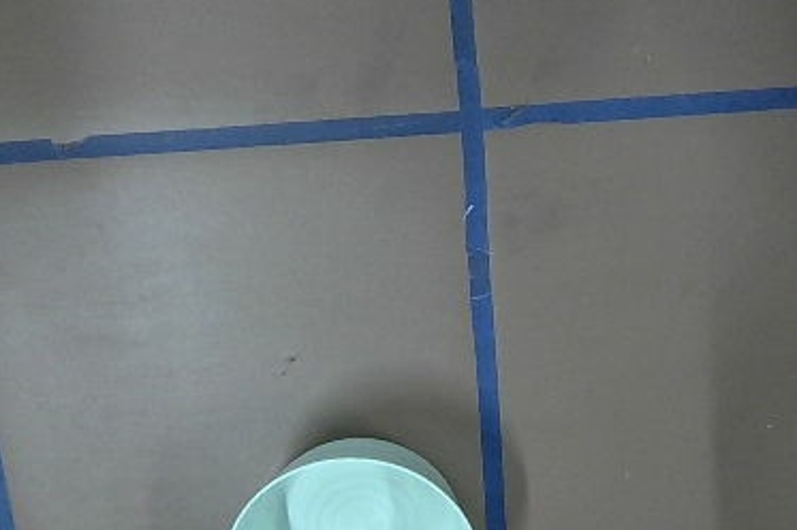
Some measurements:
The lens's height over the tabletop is 18 in.
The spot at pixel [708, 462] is 0 in above the tabletop.
